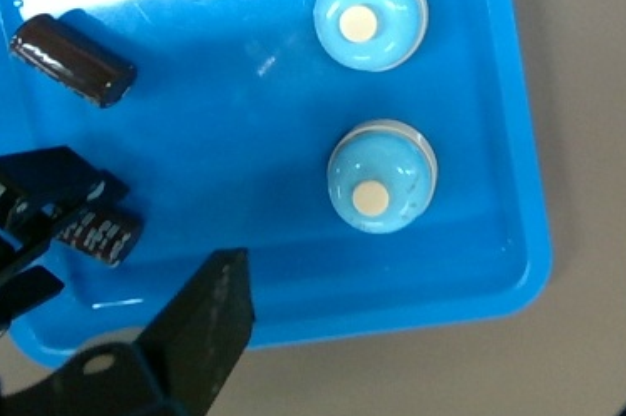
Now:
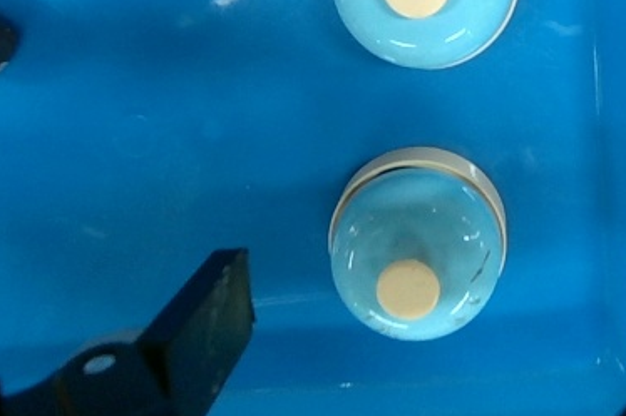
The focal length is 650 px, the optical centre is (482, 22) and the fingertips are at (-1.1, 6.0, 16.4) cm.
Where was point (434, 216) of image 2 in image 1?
[384, 156]
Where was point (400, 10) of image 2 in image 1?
[352, 39]
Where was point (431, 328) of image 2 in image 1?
[388, 222]
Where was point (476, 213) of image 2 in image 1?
[410, 153]
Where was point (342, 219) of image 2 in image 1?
[333, 163]
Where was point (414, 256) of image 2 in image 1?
[373, 179]
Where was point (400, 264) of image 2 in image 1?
[365, 183]
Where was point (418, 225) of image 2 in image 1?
[376, 162]
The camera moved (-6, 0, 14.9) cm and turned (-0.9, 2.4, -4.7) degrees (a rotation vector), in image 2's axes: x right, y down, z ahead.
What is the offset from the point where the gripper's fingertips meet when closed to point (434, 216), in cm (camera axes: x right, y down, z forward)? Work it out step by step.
In image 1: (384, 156)
Lens distortion: small
With the camera's turn undone = (384, 156) rotated by (0.9, -2.4, 4.7) degrees = (346, 137)
Shift in x = 346 - 434 = -88 px
Pixels from centre = 346 - 482 = -136 px
Depth = (focal length · move right - pixels from centre · move ahead) / shift = (650 · (-6) - (-136) · 14.9) / (-88) = (-3900 - (-2026.4)) / (-88) = -1873.6 / (-88) = 21.3 cm
Right of the camera = (x - centre x) · depth / focal length = (434 - 482) · 21.3 / 650 = -1.6 cm
Down from the camera = (y - centre y) · depth / focal length = (216 - 22) · 21.3 / 650 = 6.4 cm
Offset = (right, down, depth) - fingertips = (-1.6, 6.4, 21.3) - (-1.1, 6.0, 16.4) = (-0.5, 0.4, 4.9) cm
Is that point where the fingertips would close? no
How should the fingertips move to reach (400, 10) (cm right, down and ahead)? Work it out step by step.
In image 1: (352, 39)
Lens distortion: small
With the camera's turn undone = (352, 39) rotated by (0.9, -2.4, 4.7) degrees = (323, 17)
Shift in x = 323 - 400 = -77 px
Pixels from centre = 323 - 482 = -159 px
Depth = (focal length · move right - pixels from centre · move ahead) / shift = (650 · (-6) - (-159) · 14.9) / (-77) = (-3900 - (-2369.1)) / (-77) = -1530.9 / (-77) = 19.9 cm
Right of the camera = (x - centre x) · depth / focal length = (400 - 482) · 19.9 / 650 = -2.5 cm
Down from the camera = (y - centre y) · depth / focal length = (10 - 22) · 19.9 / 650 = -0.4 cm
Offset = (right, down, depth) - fingertips = (-2.5, -0.4, 19.9) - (-1.1, 6.0, 16.4) = (-1.4, -6.4, 3.5) cm
Is that point where the fingertips would close? no
